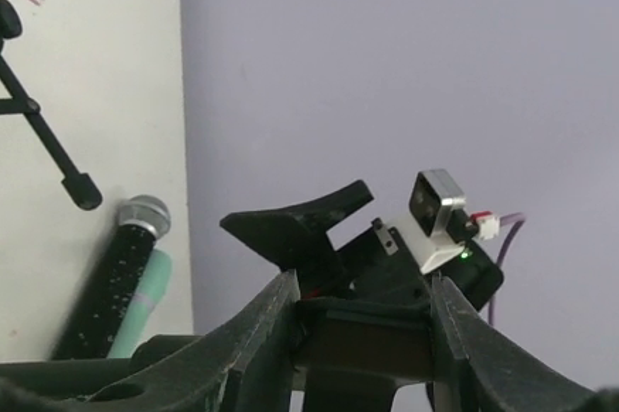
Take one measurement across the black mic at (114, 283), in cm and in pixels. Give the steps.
Real span ≈ 4.1 cm
Edges: (91, 272), (133, 292)
Span in pixels = √((133 - 91)² + (292 - 272)²) = 47 px
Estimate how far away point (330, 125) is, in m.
0.773
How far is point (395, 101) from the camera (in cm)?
76.6
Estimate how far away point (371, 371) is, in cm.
14.3
